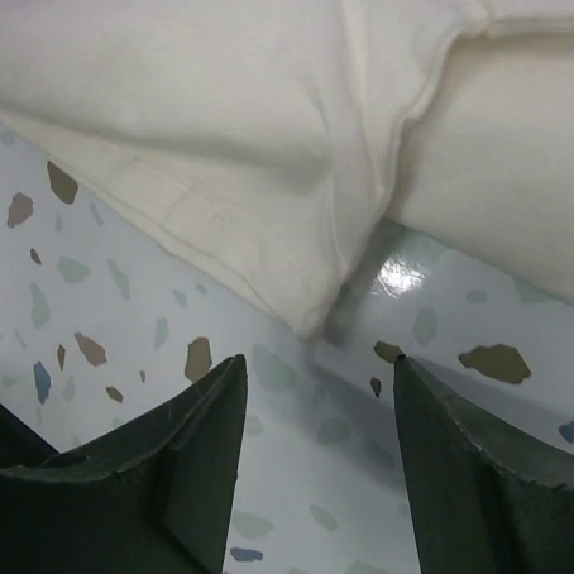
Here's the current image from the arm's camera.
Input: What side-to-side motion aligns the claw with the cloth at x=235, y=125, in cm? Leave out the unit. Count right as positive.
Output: -2.3
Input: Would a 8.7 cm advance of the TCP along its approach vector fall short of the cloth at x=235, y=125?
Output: No
